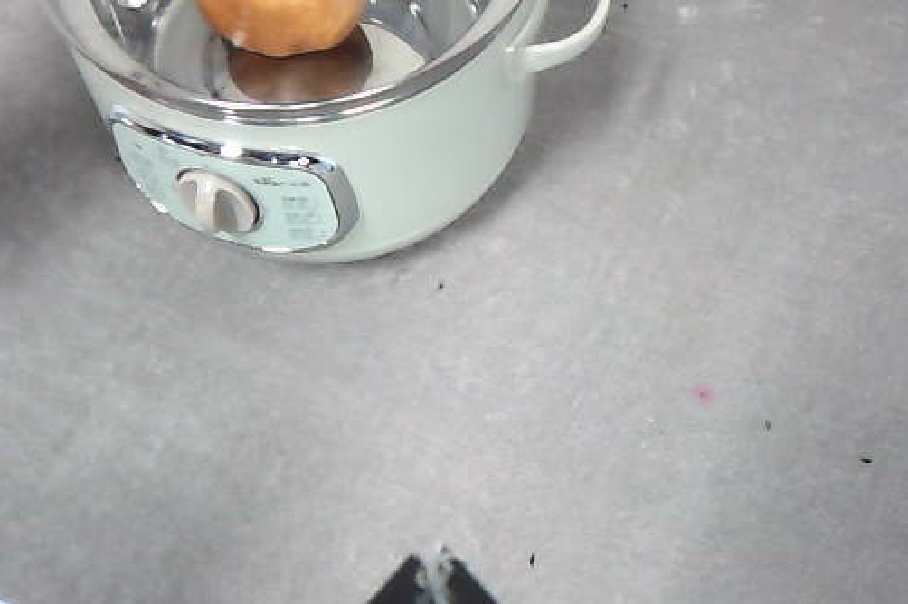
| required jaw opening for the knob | 4 cm. |
